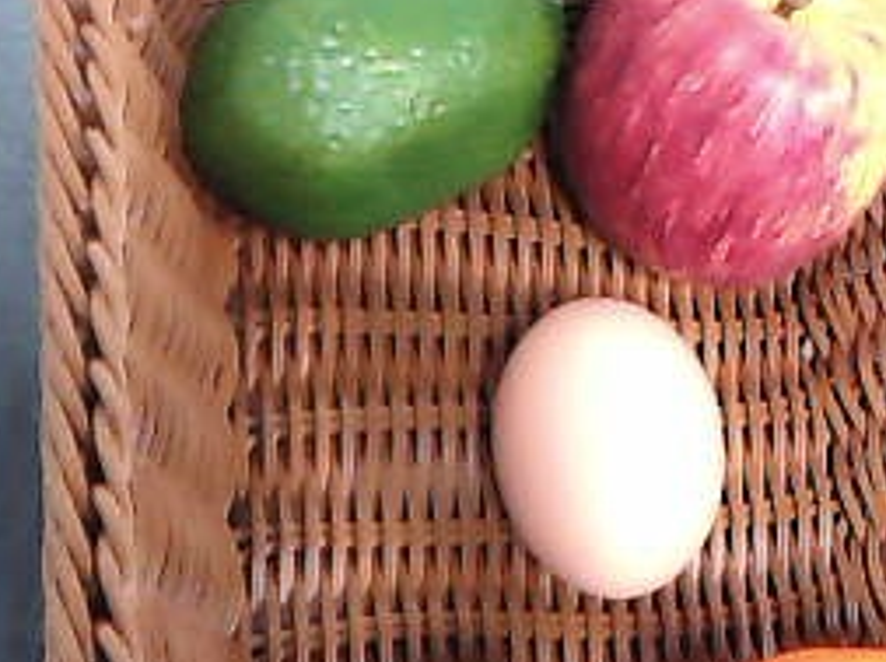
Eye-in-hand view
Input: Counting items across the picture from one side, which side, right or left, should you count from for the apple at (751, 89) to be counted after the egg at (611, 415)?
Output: left
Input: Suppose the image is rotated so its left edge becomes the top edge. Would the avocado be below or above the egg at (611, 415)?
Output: above
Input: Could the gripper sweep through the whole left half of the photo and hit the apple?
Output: no
